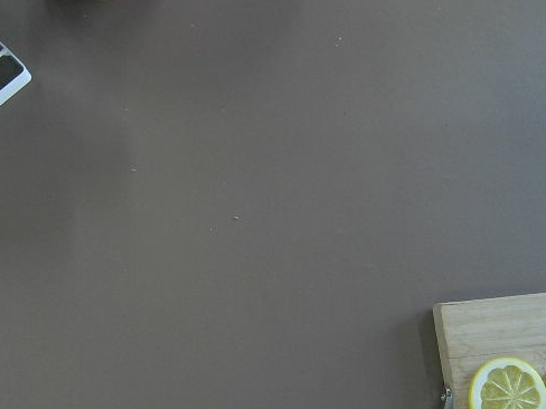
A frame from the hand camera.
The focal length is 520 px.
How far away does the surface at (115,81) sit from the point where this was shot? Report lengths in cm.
~43.0 cm.
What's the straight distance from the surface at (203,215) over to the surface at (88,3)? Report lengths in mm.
~211 mm.
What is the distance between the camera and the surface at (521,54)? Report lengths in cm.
~47.6 cm.
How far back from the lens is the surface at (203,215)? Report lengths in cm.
~41.0 cm.
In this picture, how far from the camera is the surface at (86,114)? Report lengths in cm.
~42.1 cm.
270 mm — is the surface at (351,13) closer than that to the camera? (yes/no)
No.
